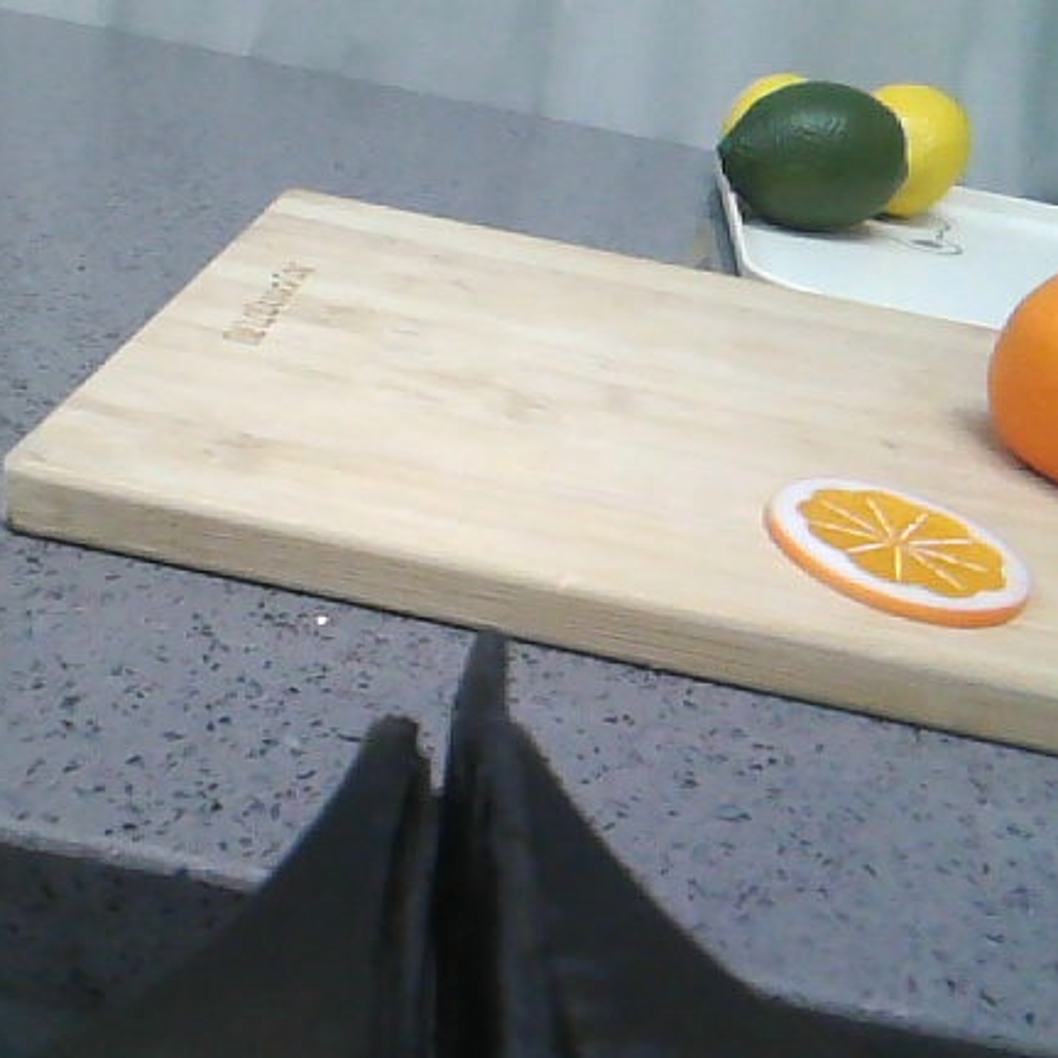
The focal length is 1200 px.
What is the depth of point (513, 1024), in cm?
7.3
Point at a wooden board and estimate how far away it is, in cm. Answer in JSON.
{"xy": [390, 410], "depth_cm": 30.2}
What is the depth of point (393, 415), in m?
0.30
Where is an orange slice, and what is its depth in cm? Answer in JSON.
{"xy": [880, 544], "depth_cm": 27.2}
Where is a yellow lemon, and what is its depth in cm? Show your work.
Pixel: (934, 121)
Edge pixels: (920, 84), (932, 203)
Size in pixels = √((932 - 920)² + (203 - 84)²) = 120 px
True size ≈ 6.1 cm
Distance from the camera = focal length · true size / size in pixels = 1200 · 6.1 / 120 = 61.0 cm
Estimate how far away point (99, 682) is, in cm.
21.9
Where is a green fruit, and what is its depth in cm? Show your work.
Pixel: (814, 157)
Edge pixels: (760, 99), (876, 215)
Size in pixels = √((876 - 760)² + (215 - 99)²) = 164 px
True size ≈ 7.8 cm
Distance from the camera = focal length · true size / size in pixels = 1200 · 7.8 / 164 = 57.1 cm
